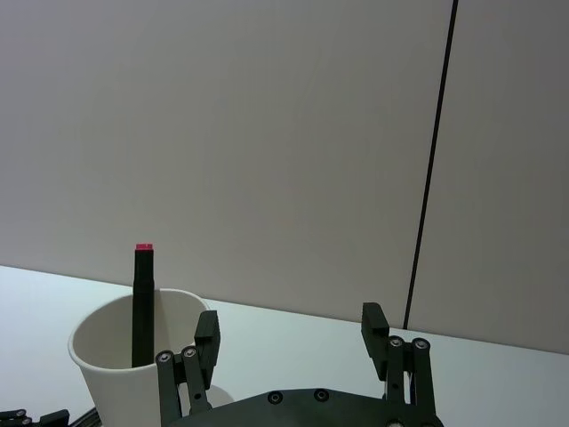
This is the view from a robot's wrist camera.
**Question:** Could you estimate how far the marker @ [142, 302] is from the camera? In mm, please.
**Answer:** 258 mm.

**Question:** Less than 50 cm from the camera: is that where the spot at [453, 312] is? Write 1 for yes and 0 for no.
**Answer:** 1

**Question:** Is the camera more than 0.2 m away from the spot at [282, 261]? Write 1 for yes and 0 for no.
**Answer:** 1

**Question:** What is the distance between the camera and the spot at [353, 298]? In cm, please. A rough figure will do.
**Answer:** 41 cm.

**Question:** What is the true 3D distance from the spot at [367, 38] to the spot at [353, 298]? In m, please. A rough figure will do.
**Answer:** 0.27 m.

